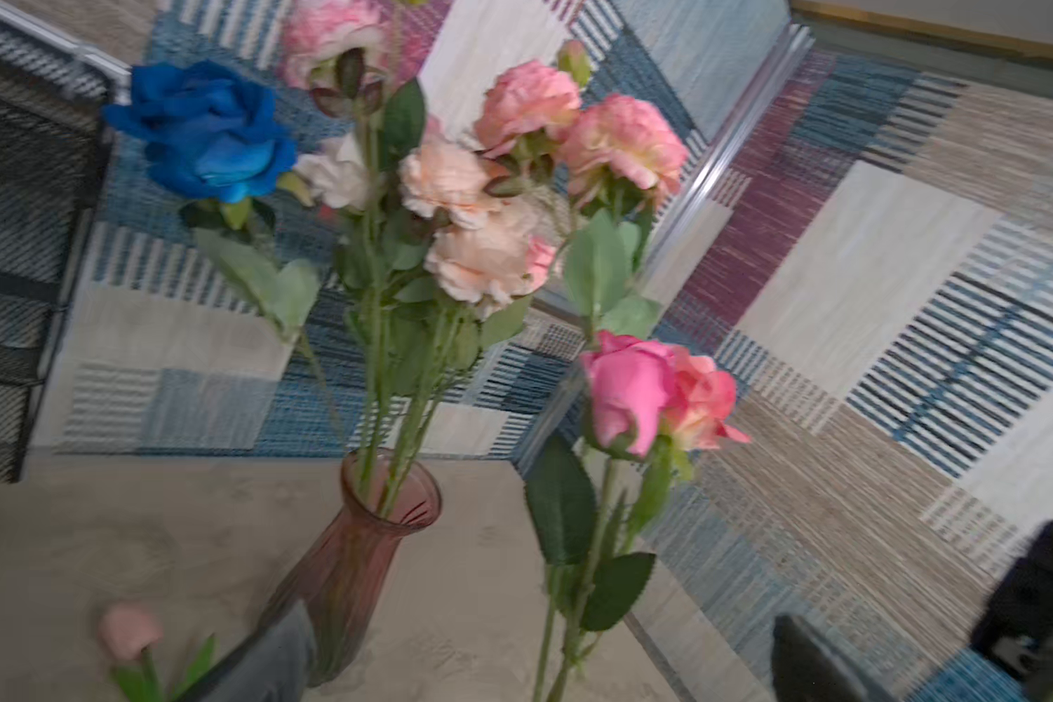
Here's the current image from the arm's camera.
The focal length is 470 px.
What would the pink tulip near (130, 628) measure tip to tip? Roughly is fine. 48mm
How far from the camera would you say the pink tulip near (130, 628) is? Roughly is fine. 417mm
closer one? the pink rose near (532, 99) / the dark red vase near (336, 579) the pink rose
